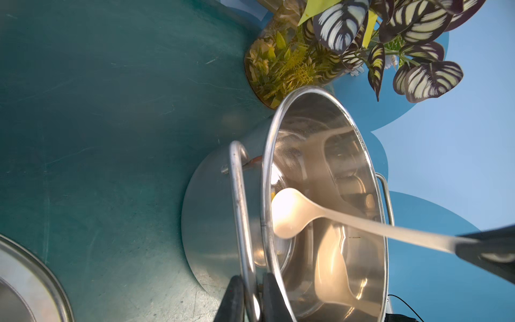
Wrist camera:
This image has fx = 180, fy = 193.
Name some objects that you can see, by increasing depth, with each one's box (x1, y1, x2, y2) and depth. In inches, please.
- artificial plant: [305, 0, 486, 103]; 7.8 in
- glass vase: [244, 0, 352, 109]; 12.4 in

